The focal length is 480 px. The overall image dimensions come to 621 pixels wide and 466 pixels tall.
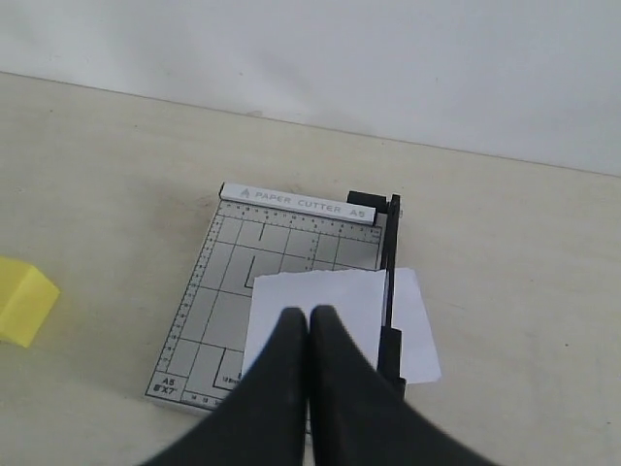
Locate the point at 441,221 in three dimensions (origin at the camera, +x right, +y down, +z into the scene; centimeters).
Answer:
(15.0, 1.7, 53.1)

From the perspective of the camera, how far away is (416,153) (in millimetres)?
586

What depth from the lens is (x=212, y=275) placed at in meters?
0.460

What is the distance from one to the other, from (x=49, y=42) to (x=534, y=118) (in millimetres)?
591

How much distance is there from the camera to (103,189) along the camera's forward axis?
0.566 m

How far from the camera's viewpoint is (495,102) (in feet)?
1.691

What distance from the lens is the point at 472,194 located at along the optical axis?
0.551 m

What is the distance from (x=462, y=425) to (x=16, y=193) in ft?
1.752

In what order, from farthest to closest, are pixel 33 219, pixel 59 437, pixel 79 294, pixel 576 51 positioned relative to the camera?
pixel 33 219
pixel 79 294
pixel 576 51
pixel 59 437

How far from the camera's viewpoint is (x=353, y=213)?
19.16 inches

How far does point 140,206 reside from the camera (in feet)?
1.810

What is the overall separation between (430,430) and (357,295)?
38.2 centimetres

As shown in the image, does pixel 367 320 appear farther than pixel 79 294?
No

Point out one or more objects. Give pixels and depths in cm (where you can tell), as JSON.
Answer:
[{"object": "paper", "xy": [318, 299]}, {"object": "board", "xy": [209, 321], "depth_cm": 43.4}, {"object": "yellow cube", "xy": [24, 300], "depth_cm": 44.4}, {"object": "blade", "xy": [390, 263], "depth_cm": 42.7}]

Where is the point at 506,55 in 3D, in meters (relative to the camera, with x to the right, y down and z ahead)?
(0.193, -0.145, 0.466)

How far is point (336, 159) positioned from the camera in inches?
23.01

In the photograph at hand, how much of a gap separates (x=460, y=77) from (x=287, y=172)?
218 millimetres

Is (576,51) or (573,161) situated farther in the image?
(573,161)
